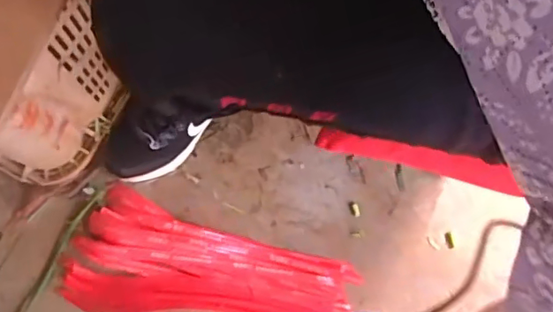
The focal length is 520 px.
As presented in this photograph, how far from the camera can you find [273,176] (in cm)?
74.7

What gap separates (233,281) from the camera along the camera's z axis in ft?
2.342

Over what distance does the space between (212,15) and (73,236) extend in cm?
45.7

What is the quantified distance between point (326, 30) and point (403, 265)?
1.534 feet

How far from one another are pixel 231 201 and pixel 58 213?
23.6 centimetres

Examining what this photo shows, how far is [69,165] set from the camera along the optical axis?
683 millimetres

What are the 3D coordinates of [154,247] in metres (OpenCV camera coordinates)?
(-0.167, 0.121, 0.691)

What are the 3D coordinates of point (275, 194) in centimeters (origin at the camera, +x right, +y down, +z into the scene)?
(-0.8, 5.2, 74.3)

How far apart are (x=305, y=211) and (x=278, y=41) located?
0.422 meters

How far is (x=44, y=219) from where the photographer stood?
26.59 inches

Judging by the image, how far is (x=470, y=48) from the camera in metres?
0.249

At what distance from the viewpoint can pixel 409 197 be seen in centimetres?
76.5

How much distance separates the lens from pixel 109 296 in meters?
0.683

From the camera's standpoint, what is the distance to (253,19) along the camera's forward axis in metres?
0.357

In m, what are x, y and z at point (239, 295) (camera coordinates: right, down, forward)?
(-0.055, 0.183, 0.713)

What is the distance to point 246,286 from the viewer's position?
0.715 meters
